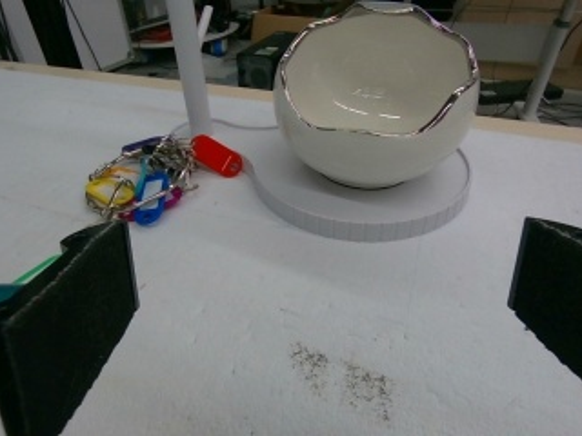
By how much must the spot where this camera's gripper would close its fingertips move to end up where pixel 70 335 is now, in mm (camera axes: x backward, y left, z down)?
(47, 43, 13)

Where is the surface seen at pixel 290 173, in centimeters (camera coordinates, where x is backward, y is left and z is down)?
(-29.9, 0.1, -3.4)

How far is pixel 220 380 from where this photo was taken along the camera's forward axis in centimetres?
18.4

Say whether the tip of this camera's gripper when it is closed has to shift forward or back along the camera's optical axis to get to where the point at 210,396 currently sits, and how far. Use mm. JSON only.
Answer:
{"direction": "forward", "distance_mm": 66}

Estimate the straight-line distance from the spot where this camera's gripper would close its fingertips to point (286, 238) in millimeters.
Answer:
150

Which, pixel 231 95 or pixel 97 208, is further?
pixel 231 95

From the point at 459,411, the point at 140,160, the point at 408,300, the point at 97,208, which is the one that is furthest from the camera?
the point at 140,160

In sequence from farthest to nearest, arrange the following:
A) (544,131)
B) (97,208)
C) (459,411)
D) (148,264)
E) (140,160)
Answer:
(544,131)
(140,160)
(97,208)
(148,264)
(459,411)

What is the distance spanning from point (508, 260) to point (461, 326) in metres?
0.07

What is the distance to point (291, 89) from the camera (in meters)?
0.28

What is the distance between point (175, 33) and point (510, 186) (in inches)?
11.15

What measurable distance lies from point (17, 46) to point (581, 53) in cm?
261.9

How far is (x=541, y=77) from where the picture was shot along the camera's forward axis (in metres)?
1.65

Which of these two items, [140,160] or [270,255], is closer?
[270,255]

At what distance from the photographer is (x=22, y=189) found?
0.32 metres

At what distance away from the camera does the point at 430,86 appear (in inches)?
11.42

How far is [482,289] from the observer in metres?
0.23

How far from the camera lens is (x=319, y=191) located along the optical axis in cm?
28.0

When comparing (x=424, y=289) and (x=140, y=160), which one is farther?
(x=140, y=160)

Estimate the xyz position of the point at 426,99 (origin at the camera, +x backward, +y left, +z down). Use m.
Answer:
(-0.295, -0.100, -0.088)

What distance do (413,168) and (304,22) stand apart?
239.3 cm

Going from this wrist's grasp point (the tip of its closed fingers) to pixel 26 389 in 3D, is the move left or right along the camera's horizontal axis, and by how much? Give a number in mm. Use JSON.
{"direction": "left", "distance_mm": 44}

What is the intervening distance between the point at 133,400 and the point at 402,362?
0.13 metres

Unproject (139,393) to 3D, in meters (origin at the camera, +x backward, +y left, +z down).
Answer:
(-0.180, 0.070, 0.081)

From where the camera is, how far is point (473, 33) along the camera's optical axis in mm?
1980

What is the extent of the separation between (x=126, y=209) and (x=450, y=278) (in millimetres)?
218

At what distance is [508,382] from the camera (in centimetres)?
18.2
